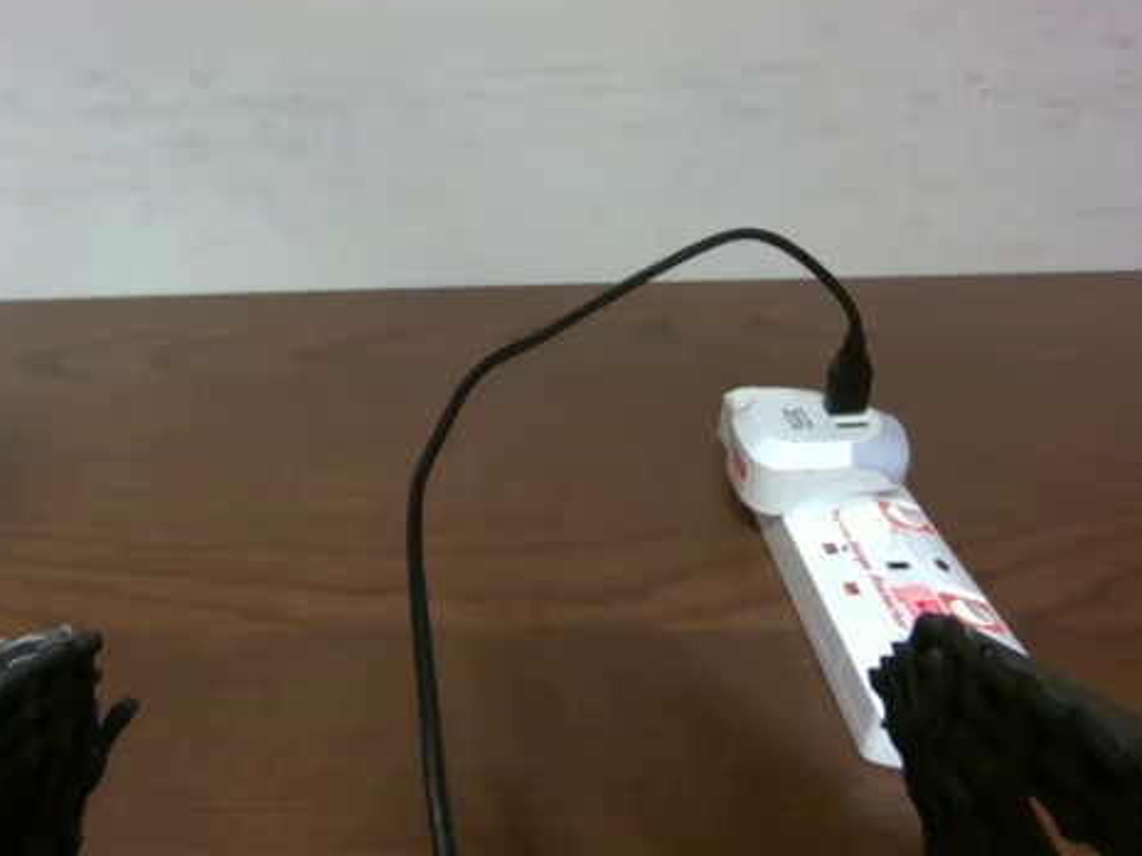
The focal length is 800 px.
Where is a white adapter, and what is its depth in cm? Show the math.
Pixel: (815, 463)
Edge pixels: (789, 591), (929, 524)
Span in pixels = sqrt((929 - 789)^2 + (591 - 524)^2) = 155 px
Actual span ≈ 6.5 cm
Depth = focal length * actual span / span in pixels = 800 * 6.5 / 155 = 33.5 cm
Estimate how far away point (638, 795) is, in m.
0.255
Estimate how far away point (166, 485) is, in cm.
41.3
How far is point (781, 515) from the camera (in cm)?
33.5
